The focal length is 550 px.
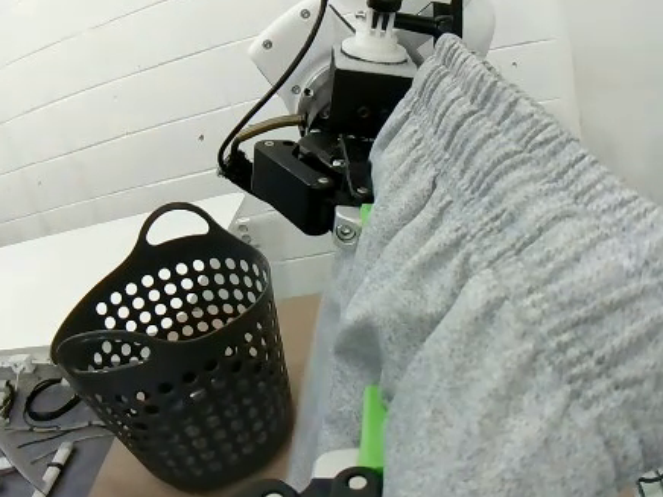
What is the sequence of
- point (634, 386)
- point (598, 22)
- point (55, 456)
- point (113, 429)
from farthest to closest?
point (55, 456), point (598, 22), point (113, 429), point (634, 386)

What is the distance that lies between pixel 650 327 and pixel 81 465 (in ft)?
7.209

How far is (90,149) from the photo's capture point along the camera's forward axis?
70.63 inches

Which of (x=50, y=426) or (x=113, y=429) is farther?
(x=50, y=426)

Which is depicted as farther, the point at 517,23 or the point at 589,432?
the point at 517,23

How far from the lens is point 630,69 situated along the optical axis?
1.553 meters

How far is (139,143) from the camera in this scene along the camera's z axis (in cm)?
177.1

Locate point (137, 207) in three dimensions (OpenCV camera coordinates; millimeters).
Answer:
(-690, -146, 1878)

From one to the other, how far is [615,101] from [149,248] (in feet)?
5.189

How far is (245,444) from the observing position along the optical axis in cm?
53.8

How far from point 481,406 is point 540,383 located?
0.42 inches

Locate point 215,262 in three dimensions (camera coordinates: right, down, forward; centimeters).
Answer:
(-13.9, 1.7, 65.0)

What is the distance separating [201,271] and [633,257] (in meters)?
0.626

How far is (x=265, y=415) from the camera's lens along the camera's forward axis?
0.545 metres

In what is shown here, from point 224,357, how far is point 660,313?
43.1 centimetres

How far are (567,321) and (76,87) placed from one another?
76.27 inches

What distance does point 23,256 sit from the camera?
137.6cm

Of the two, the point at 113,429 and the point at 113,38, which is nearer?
the point at 113,429

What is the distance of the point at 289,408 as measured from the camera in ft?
1.967

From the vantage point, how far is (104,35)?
5.313 feet

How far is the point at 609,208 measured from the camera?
3.60 inches

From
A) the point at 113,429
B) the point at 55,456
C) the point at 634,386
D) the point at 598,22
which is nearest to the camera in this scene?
the point at 634,386

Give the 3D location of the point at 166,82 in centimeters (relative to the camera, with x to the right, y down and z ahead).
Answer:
(-53.2, -53.9, 167.8)
